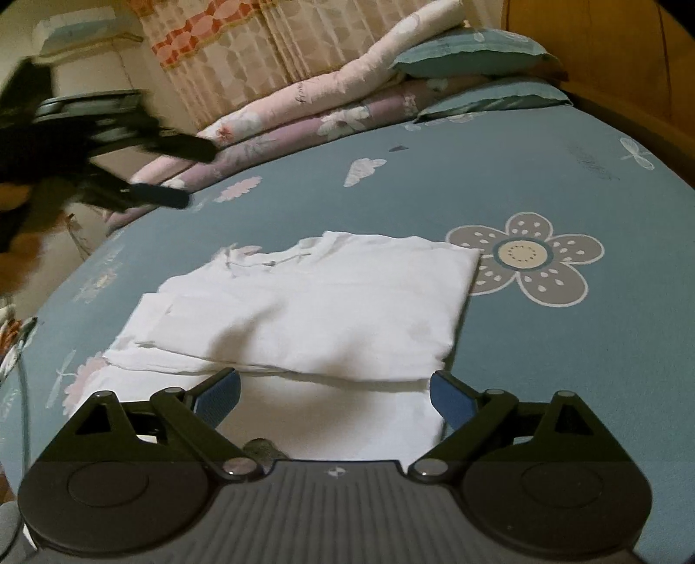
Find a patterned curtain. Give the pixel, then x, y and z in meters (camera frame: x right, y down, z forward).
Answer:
(260, 39), at (-0.557, -1.877, 1.733)

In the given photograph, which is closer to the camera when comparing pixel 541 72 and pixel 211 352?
pixel 211 352

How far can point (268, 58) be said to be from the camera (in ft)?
6.035

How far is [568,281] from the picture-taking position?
21.3 centimetres

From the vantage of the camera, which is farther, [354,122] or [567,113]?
[354,122]

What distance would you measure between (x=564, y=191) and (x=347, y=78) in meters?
0.694

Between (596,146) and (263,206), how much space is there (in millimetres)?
615

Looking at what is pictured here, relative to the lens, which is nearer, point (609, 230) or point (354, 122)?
point (609, 230)

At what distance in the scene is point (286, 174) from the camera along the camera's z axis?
73.0 centimetres

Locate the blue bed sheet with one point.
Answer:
[542,182]

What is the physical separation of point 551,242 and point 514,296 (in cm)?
8.5

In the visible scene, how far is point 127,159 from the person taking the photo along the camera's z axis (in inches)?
76.43

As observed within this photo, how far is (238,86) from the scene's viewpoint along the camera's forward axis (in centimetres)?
204.2

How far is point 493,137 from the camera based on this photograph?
0.494 m

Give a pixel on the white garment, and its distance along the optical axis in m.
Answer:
(313, 313), 0.288 m

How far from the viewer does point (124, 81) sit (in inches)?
70.83

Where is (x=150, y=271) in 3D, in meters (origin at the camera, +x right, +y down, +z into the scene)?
(-0.386, -0.057, 0.590)

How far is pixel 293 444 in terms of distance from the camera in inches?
7.83

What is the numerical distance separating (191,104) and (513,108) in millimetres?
2617

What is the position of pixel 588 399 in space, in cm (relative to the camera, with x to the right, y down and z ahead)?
(15.0, 6.0, 14.4)
